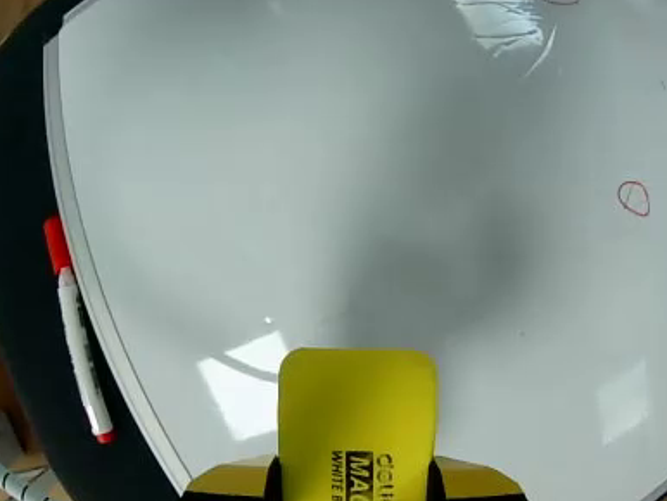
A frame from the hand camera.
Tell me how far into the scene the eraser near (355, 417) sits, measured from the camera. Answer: 0.092 m
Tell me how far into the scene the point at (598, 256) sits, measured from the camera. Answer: 0.181 m
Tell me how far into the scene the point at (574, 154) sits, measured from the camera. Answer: 0.183 m
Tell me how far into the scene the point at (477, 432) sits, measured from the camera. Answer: 0.179 m
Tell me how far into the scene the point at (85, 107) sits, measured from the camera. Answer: 0.195 m
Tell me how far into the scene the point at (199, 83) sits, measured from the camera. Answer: 0.192 m
